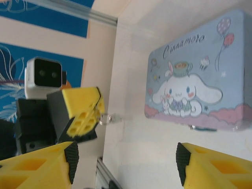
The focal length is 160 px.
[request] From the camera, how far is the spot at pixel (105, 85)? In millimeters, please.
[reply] About 813 millimeters from the camera.
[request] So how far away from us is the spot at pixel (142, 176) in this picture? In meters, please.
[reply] Its depth is about 0.412 meters.
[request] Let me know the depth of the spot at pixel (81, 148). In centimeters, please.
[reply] The depth is 75.8 centimeters.
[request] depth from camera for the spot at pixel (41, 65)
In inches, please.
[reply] Roughly 8.4 inches from the viewpoint.
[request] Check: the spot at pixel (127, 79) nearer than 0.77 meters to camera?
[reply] yes
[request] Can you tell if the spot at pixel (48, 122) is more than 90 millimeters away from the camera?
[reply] yes
